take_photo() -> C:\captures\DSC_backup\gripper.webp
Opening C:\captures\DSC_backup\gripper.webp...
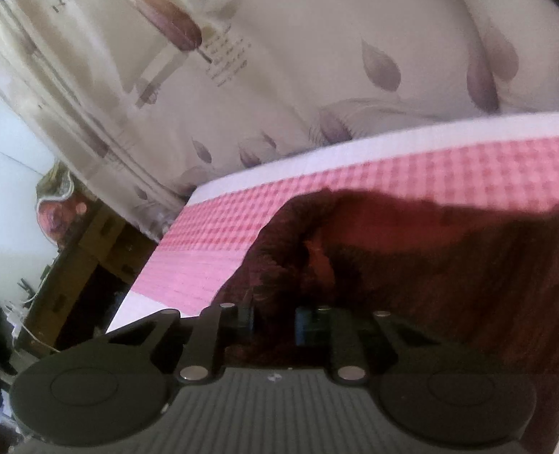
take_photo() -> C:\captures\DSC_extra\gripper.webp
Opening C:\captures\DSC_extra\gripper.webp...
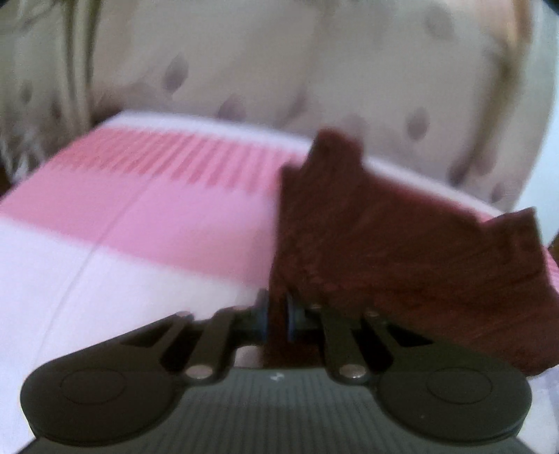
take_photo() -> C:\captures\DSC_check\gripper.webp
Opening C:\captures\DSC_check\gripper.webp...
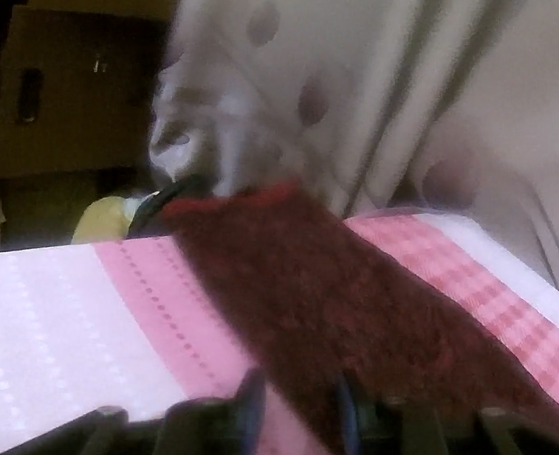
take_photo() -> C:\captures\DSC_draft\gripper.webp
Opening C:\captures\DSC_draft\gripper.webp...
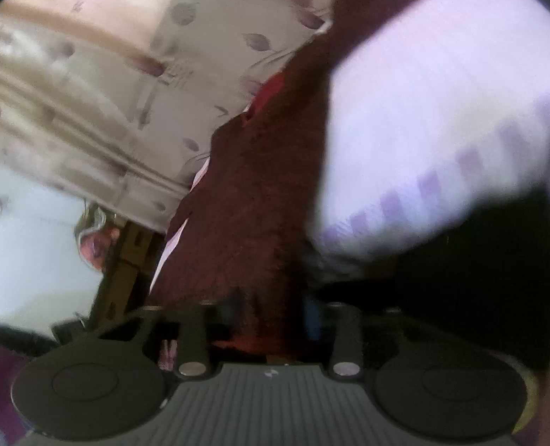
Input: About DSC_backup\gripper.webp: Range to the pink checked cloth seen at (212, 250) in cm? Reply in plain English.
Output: Depth: 50.0 cm.
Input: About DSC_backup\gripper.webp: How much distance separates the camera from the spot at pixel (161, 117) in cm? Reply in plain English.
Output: It's 59.7 cm away.
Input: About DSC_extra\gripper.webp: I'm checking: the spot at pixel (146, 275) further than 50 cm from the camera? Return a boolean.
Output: False
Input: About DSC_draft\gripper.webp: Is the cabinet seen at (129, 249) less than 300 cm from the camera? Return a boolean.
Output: True
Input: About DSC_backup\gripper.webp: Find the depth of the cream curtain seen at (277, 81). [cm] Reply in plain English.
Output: Maybe 41.0 cm.
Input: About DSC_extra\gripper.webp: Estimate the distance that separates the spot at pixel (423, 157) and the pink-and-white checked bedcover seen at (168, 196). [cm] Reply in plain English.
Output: About 51.1 cm.
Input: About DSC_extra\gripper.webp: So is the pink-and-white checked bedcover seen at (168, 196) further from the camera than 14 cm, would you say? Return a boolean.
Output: True
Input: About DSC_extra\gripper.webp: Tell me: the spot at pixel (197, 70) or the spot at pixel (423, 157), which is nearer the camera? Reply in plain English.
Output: The spot at pixel (197, 70) is in front.
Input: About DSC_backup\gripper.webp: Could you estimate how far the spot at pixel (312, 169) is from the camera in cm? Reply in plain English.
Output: About 46.6 cm from the camera.
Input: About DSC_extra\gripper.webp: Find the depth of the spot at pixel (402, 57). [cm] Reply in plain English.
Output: Roughly 36.1 cm from the viewpoint.
